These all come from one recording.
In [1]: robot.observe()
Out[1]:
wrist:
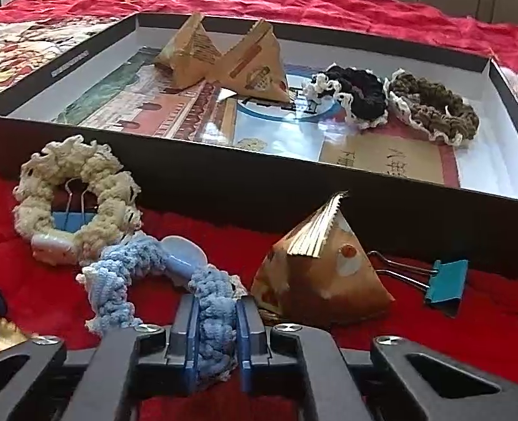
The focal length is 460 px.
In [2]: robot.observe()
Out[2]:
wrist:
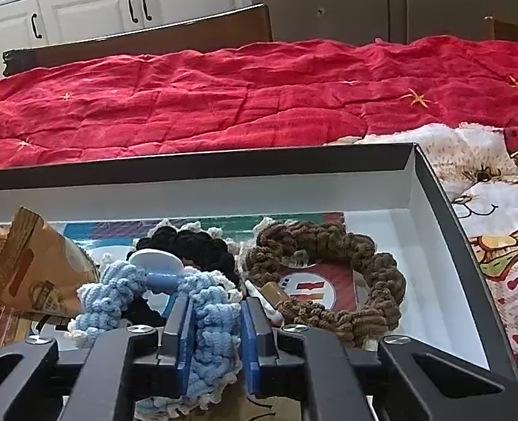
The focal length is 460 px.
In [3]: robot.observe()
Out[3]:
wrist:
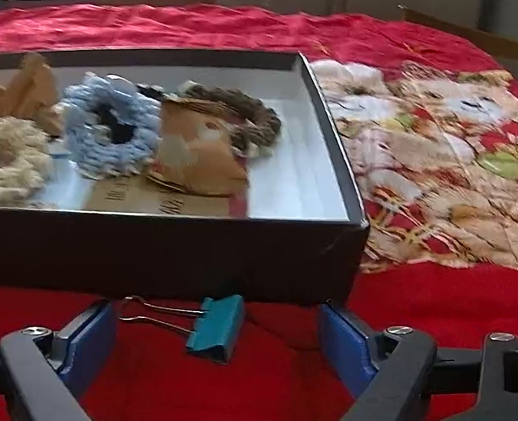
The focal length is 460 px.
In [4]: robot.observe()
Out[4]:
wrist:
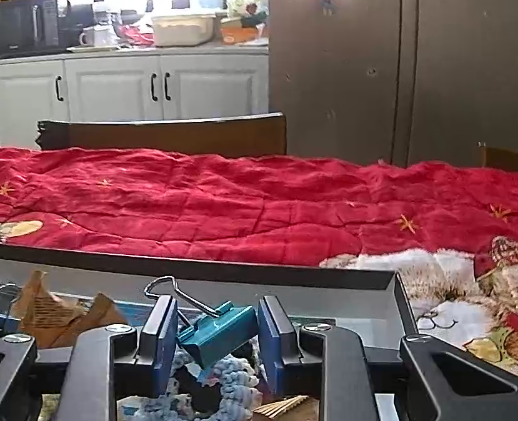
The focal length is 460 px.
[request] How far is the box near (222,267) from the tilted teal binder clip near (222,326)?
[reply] Approx. 8.0 in
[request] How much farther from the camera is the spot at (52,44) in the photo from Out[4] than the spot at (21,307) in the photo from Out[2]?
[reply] 62.8 in
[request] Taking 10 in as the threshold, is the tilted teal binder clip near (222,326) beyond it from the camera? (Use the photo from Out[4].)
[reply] Nope
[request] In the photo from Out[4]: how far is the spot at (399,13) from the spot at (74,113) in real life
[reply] Approx. 54.6 in
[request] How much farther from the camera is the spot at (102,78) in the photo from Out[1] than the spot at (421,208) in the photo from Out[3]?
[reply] 3.8 in
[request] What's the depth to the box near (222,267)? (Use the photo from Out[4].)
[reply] Approx. 12.7 in
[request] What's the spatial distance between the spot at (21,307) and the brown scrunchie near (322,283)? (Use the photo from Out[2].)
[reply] Approx. 5.5 in
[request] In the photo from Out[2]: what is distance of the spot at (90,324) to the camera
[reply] Approx. 5.4 in
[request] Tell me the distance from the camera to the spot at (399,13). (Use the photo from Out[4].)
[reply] Approx. 48.4 in
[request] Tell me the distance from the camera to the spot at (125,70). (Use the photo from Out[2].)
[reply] Approx. 18.8 in
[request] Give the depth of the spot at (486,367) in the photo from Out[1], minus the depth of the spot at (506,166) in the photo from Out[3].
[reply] -5.4 in
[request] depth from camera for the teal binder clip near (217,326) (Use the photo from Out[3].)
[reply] Approx. 6.6 in
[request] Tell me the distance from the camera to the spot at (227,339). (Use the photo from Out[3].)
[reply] Approx. 6.4 in
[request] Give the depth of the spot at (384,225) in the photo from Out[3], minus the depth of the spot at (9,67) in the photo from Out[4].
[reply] -63.1 in
